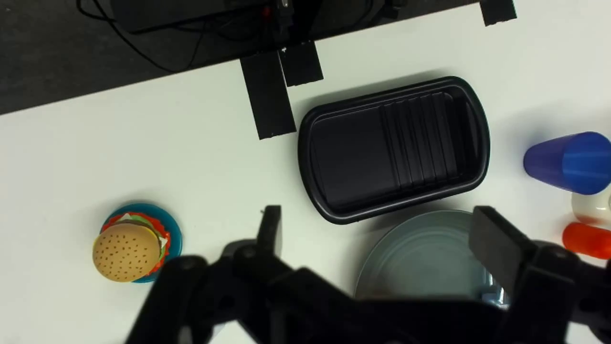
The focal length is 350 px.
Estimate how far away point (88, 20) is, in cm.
114.0
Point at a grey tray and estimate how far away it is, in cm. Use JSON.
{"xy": [420, 257], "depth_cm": 49.8}
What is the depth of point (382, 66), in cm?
48.1
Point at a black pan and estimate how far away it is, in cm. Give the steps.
Pixel: (353, 162)
Opposite edges: (299, 172), (488, 128)
Size in the image = √((488 − 299)² + (172 − 128)²) = 194 px
Real size ≈ 26.4 cm
Depth = focal length × real size / size in the image = 350 × 26.4 / 194 = 47.6 cm
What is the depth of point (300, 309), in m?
0.085
